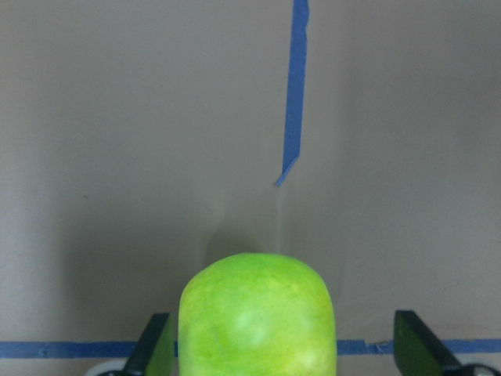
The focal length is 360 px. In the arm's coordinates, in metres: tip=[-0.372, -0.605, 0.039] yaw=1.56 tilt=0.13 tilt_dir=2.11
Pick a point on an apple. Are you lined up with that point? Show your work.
Apple: pixel (258, 313)
Going straight down, the gripper lands at: (280, 319)
Offset right in the image ≈ -0.010 m
Offset up in the image ≈ 0.005 m
Image right, in the arm's axes = (cos(yaw), sin(yaw)) = (cos(1.56), sin(1.56)) = (0.011, 1.000)
Image up, in the arm's axes = (-sin(yaw), cos(yaw)) = (-1.000, 0.011)
Move = offset right × image right + offset up × image up = -0.010 × (0.011, 1.000) + 0.005 × (-1.000, 0.011) = (-0.005, -0.010) m
New position = tip + move = (-0.372, -0.605) + (-0.005, -0.010) = (-0.377, -0.615) m
Distance to move = √((-0.005)² + (-0.010)²) = 0.011 m
Lined up (within 0.02 m)? 0.011 < 0.02, so yes
